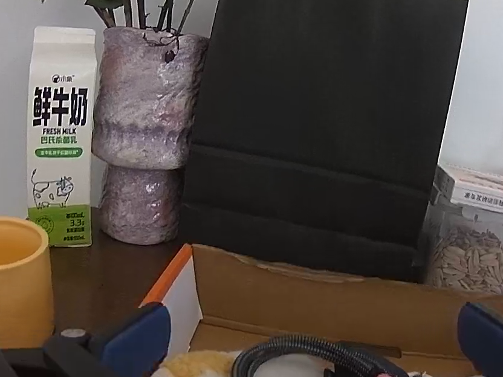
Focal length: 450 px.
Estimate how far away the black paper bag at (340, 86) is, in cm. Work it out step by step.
Physical span ~ 24.6 cm
Endpoints: (206, 61), (447, 106)
Apparent span = sqrt((447 - 206)**2 + (106 - 61)**2) = 245 px
Distance = focal length * physical span / apparent span = 450 * 24.6 / 245 = 45.2 cm
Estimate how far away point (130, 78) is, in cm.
42.3
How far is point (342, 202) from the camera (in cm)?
46.0
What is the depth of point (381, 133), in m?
0.44
